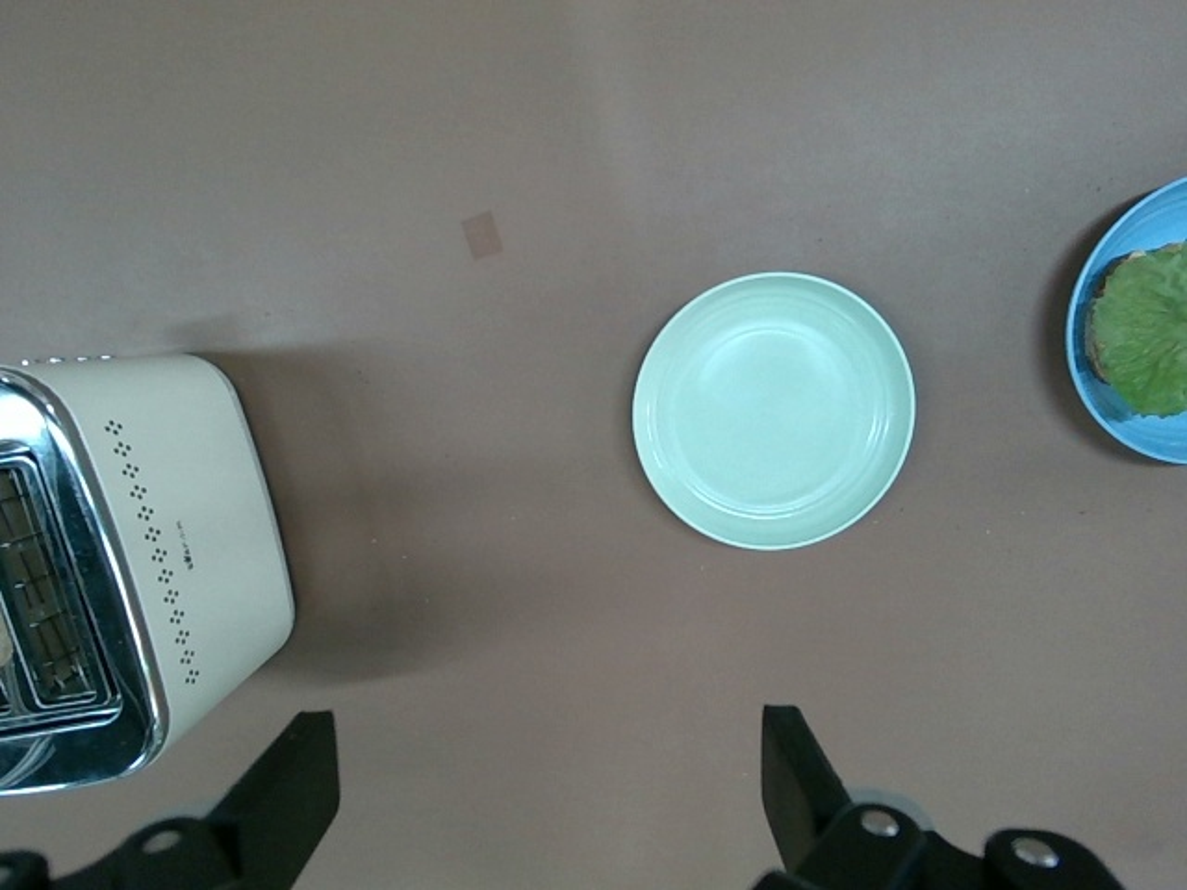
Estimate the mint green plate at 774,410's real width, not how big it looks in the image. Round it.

0.20 m

